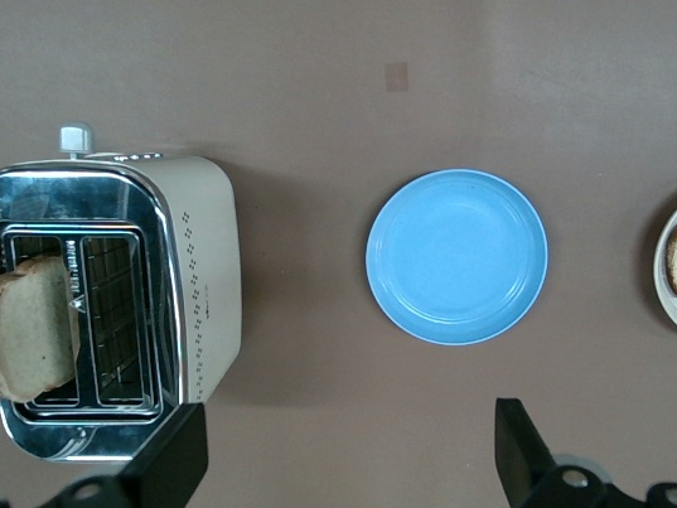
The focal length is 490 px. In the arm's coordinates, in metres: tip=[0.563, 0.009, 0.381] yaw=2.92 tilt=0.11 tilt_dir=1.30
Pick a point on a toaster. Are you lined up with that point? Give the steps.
Toaster: at (141, 227)
Where the gripper would land: (376, 217)
Gap right in the picture ≈ -0.172 m
Gap up in the picture ≈ 0.026 m (measured parallel to the ground, though from here the point appears below the landing spot)
Picture right, in the arm's axes = (cos(yaw), sin(yaw)) = (cos(2.92), sin(2.92)) = (-0.976, 0.220)
Picture up, in the arm's axes = (-sin(yaw), cos(yaw)) = (-0.220, -0.976)
Move = gap right × picture right + gap up × picture up = -0.172 × (-0.976, 0.220) + 0.026 × (-0.220, -0.976) = (0.162, -0.063) m
New position = tip + move = (0.563, 0.009) + (0.162, -0.063) = (0.725, -0.054) m
Distance to move = √(0.162² + (-0.063)²) = 0.174 m
Lined up (within 0.02 m)? 0.174 ≥ 0.02, so no
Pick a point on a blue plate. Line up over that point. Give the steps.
Blue plate: at (458, 250)
Where the gripper would land: (376, 217)
Gap right in the picture ≈ 0.089 m
Gap up in the picture ≈ -0.042 m
Picture right, in the arm's axes = (cos(yaw), sin(yaw)) = (cos(2.92), sin(2.92)) = (-0.976, 0.220)
Picture up, in the arm's axes = (-sin(yaw), cos(yaw)) = (-0.220, -0.976)
Move = gap right × picture right + gap up × picture up = 0.089 × (-0.976, 0.220) + (-0.042) × (-0.220, -0.976) = (-0.078, 0.061) m
New position = tip + move = (0.563, 0.009) + (-0.078, 0.061) = (0.485, 0.070) m
Distance to move = √((-0.078)² + 0.061²) = 0.099 m
Lined up to begin with (within 0.02 m)? 0.099 ≥ 0.02, so no
